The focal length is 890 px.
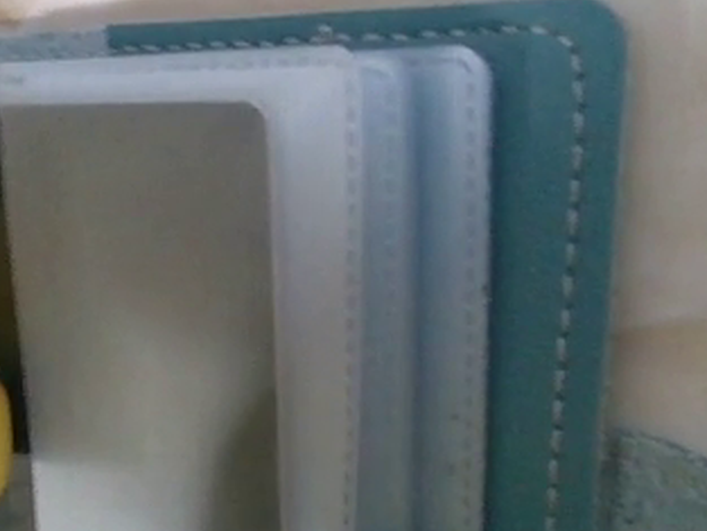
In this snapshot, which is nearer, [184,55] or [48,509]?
[184,55]

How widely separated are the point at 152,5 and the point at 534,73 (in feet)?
0.154

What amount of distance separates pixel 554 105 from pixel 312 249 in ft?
0.084

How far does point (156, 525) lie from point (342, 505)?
0.103ft

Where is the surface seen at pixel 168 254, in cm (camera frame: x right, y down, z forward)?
(-2.1, -0.1, 9.7)

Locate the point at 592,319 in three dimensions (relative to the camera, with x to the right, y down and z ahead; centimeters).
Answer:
(2.2, 0.5, 8.8)

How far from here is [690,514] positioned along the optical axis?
8.8 cm

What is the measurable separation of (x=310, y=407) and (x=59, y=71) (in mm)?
48

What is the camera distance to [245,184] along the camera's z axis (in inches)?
3.53

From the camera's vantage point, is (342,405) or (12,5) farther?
(12,5)

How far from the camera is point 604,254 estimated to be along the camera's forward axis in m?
0.087

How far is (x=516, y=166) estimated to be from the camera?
8.6cm

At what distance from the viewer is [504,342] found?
90 mm

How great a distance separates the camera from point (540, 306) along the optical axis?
0.291ft

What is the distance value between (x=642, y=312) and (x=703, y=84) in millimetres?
21

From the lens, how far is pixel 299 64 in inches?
3.32

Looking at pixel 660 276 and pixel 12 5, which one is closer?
pixel 660 276

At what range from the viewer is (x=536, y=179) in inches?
3.37

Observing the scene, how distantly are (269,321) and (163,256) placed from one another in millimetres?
15

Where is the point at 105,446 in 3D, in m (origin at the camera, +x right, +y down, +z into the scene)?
(-0.032, 0.023, 0.111)

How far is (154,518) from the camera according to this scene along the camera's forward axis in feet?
0.362
